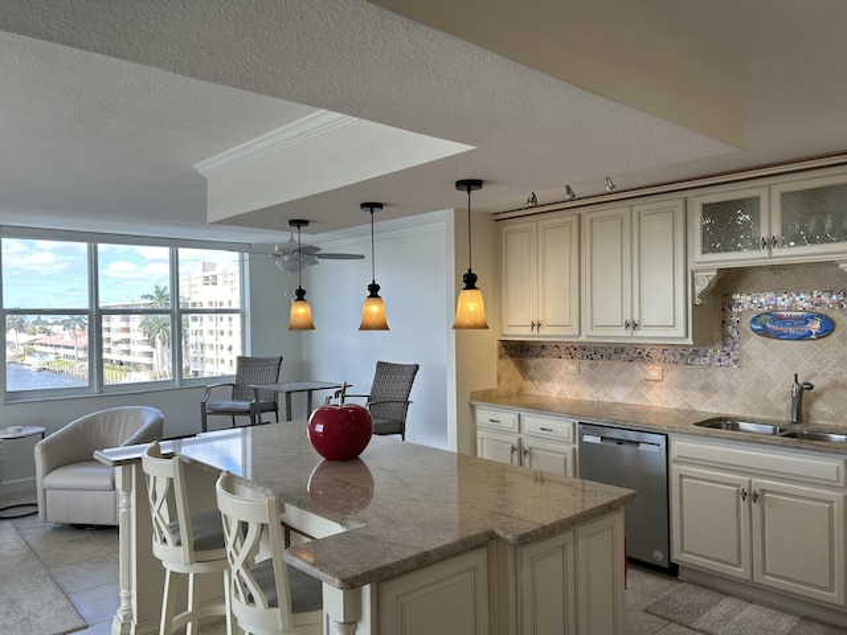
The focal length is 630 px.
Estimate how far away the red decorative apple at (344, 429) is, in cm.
277.9
